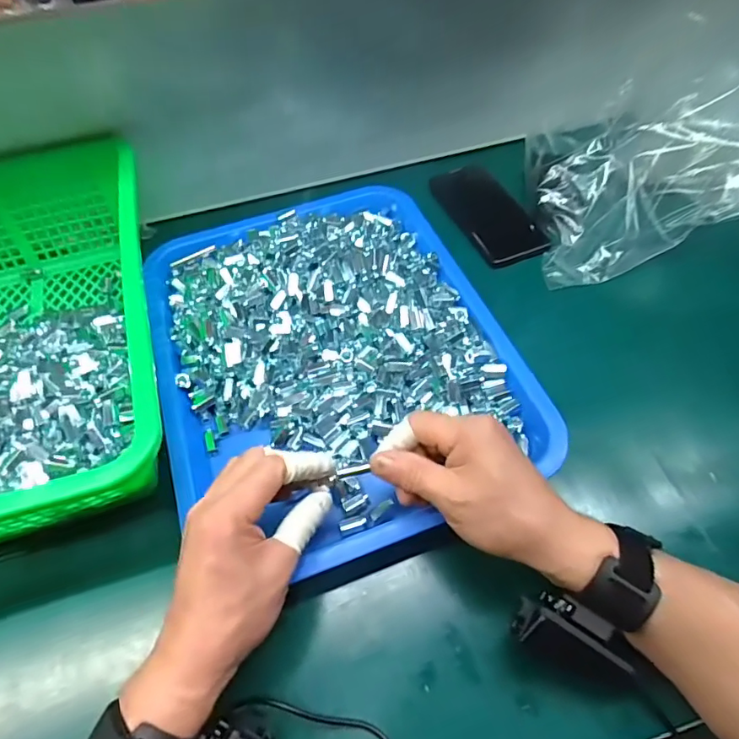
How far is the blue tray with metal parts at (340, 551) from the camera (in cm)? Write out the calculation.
Edge pixels: (178, 519), (536, 377)
Real span ≈ 36.0 cm
Span in the image = √((536 − 178)² + (519 − 377)²) = 385 px
Focal length ≈ 500 px
Depth = focal length × real span / span in the image = 500 × 36.0 / 385 = 46.8 cm
